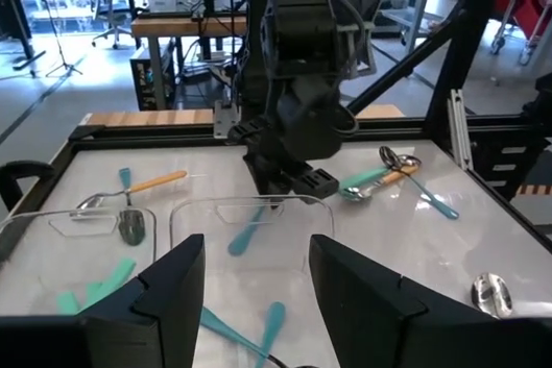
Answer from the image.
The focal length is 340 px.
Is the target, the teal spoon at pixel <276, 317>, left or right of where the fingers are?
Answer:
right
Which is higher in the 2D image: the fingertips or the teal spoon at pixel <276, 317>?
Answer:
the fingertips
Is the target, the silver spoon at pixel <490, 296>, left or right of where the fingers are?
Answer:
right
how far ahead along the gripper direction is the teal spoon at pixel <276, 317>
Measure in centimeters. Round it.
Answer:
20
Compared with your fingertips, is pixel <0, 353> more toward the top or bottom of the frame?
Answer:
bottom
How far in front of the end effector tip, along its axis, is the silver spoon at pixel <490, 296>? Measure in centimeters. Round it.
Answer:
21
